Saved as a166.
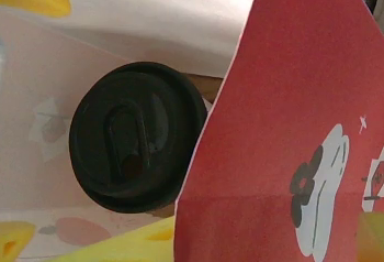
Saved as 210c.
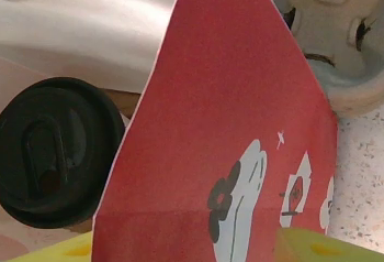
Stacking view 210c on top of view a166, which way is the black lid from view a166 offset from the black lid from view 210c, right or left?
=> Right.
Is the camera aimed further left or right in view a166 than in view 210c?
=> Left.
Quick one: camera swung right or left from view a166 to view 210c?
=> Right.
